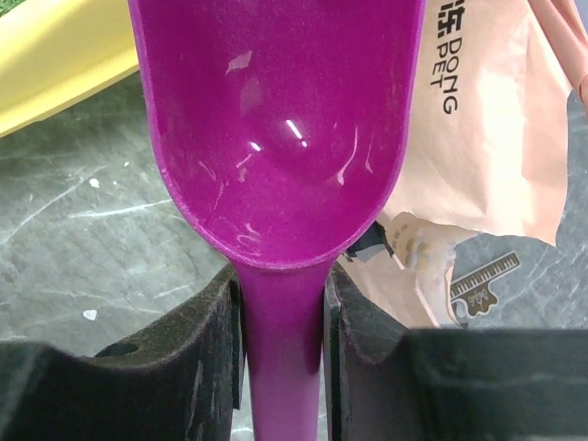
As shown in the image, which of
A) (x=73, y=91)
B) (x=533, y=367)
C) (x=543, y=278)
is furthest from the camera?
(x=543, y=278)

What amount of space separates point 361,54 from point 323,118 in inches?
0.74

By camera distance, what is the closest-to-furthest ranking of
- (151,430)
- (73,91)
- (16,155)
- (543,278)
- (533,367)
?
1. (533,367)
2. (151,430)
3. (73,91)
4. (16,155)
5. (543,278)

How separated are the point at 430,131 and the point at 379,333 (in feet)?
0.423

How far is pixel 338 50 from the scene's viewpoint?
10.5 cm

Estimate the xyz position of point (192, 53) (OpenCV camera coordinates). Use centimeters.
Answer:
(-2.3, -3.8, 9.9)

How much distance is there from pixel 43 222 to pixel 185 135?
29.7 cm

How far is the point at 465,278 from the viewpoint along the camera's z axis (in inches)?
18.96

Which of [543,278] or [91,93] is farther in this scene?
[543,278]

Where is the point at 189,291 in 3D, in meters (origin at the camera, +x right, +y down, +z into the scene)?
(-0.091, 0.061, 0.385)

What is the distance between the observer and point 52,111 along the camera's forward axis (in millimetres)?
270

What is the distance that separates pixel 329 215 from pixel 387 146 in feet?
0.072

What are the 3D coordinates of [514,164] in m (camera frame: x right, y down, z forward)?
(0.089, -0.022, 0.172)

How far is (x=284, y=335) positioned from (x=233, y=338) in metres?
0.021

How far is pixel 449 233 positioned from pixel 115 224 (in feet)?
0.899

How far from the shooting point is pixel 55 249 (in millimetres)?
349

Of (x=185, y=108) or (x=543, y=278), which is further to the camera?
(x=543, y=278)

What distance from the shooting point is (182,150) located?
0.102 metres

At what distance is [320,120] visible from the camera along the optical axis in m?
0.113

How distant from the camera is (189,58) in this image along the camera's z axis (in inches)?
3.87

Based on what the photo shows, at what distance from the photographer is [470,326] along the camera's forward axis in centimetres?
49.5

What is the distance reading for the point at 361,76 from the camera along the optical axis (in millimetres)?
102

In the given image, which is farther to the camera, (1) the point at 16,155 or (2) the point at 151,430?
(1) the point at 16,155
